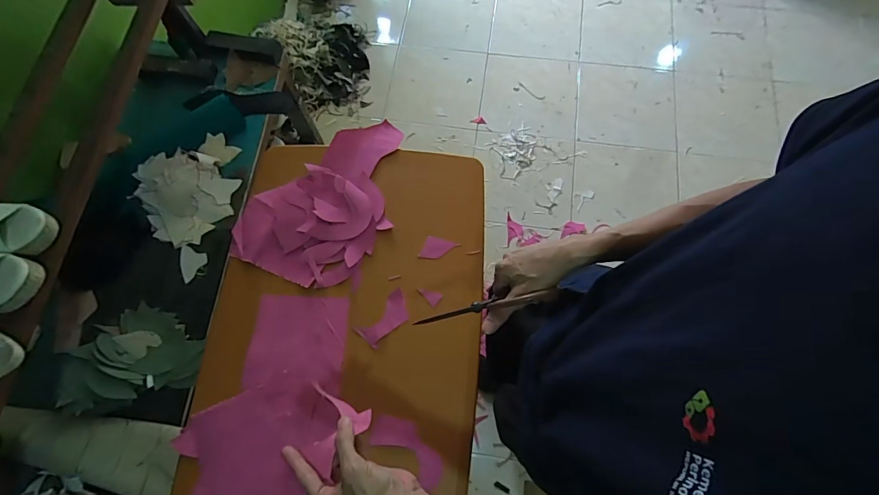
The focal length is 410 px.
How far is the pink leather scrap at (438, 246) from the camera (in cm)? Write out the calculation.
Endpoints: (425, 239), (458, 246)
Physical size ≈ 6.3 cm
Apparent size = sqrt((458 - 425)^2 + (246 - 239)^2) = 34 px
Distance = focal length * physical size / apparent size = 410 * 6.3 / 34 = 76.0 cm
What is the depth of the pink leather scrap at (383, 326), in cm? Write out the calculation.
Endpoints: (403, 295), (361, 337)
Physical size ≈ 10.6 cm
Apparent size = sqrt((403 - 361)^2 + (337 - 295)^2) = 59 px
Distance = focal length * physical size / apparent size = 410 * 10.6 / 59 = 73.7 cm
